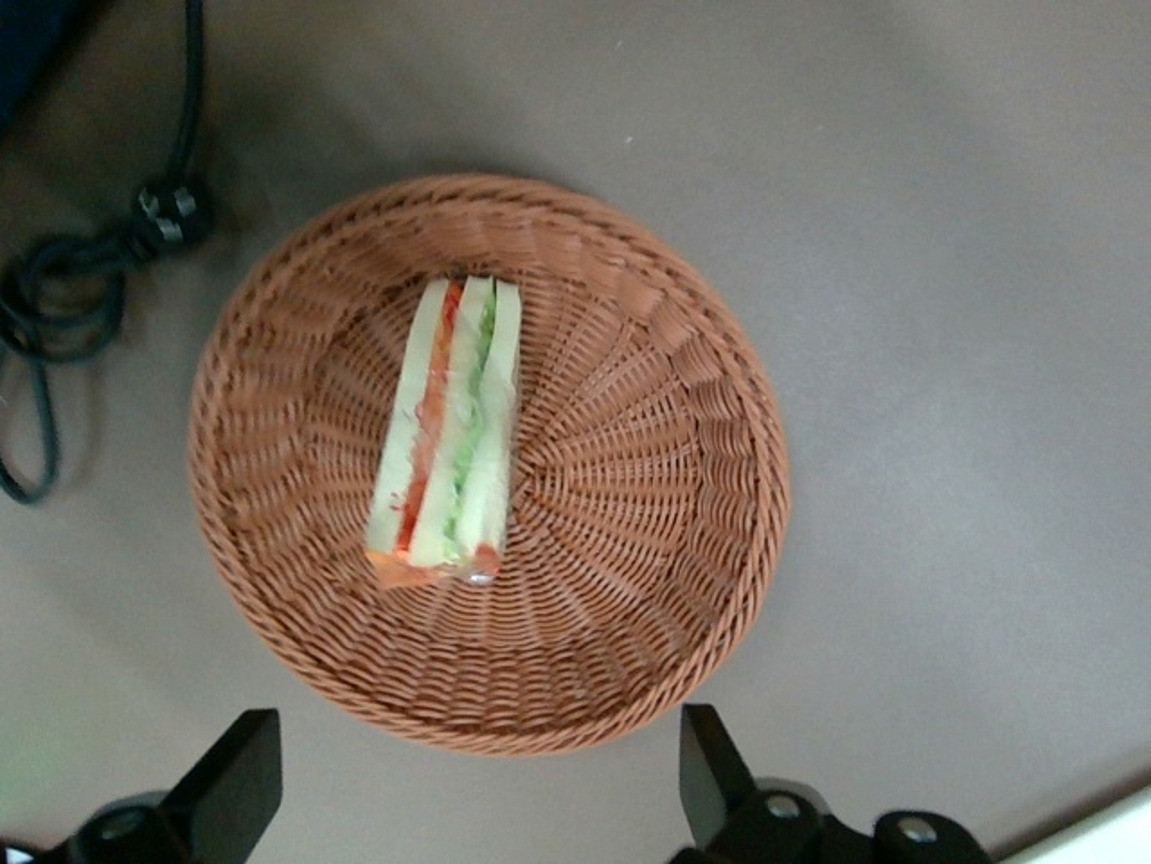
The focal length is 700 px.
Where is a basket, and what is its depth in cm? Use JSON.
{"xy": [684, 594], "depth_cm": 37.1}
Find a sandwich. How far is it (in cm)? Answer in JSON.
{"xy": [445, 432], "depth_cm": 29.3}
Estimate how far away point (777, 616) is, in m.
0.398
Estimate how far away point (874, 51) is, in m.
0.321
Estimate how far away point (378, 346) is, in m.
0.362
